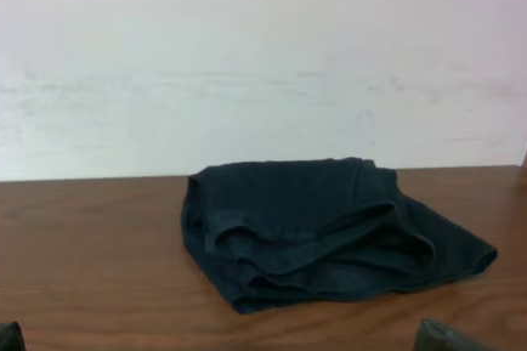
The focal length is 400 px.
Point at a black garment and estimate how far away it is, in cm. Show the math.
Location: (307, 231)
Opposite edges: (186, 244), (440, 215)
Span in the image = √((440 - 186)² + (244 - 215)²) = 256 px
Real span ≈ 28.1 cm
Depth = focal length · real span / span in the image = 400 · 28.1 / 256 = 43.9 cm
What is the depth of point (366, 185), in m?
0.47
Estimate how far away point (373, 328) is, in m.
0.34
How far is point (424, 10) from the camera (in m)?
0.53
